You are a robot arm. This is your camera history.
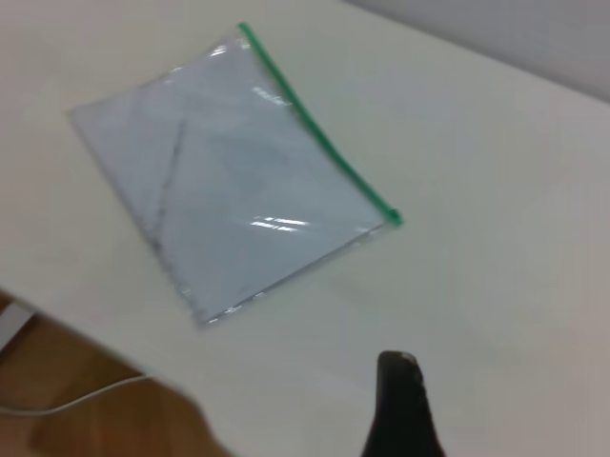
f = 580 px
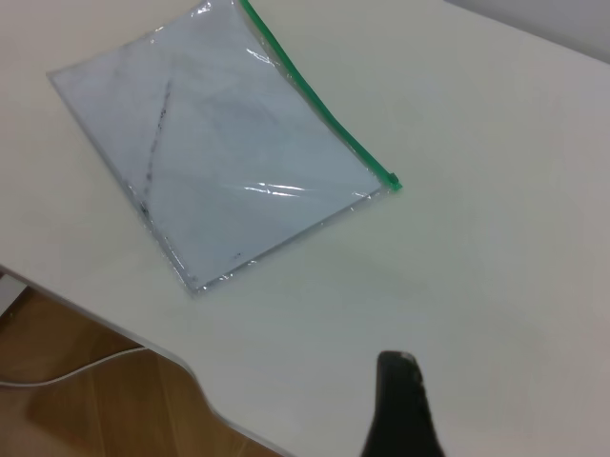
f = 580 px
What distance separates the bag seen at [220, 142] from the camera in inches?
23.4 in
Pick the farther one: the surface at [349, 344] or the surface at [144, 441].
the surface at [144, 441]
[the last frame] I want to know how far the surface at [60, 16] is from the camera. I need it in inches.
26.5 in
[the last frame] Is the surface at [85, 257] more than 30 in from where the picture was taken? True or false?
false
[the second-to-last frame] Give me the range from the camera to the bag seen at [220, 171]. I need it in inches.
24.6 in
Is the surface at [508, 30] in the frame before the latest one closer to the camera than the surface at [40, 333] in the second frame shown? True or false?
true
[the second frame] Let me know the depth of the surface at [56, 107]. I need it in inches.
23.7 in
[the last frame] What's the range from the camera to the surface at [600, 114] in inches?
26.0 in
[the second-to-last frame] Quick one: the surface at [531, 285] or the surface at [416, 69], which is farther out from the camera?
the surface at [416, 69]
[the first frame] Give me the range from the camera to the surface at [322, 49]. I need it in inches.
29.5 in
